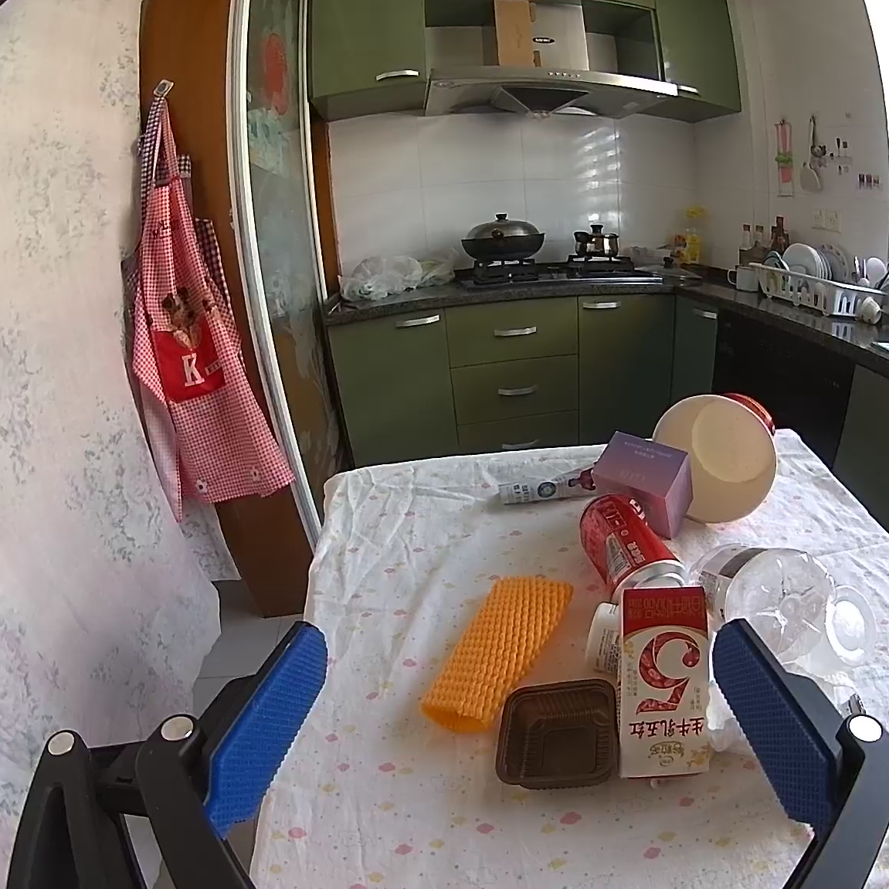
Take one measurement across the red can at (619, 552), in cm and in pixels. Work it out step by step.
Actual span ≈ 5.5 cm
Endpoints: (594, 566), (655, 533)
Span in the image = √((655 - 594)² + (566 - 533)²) = 69 px
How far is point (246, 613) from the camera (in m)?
1.290
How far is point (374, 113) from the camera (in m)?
1.441
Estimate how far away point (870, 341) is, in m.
0.894
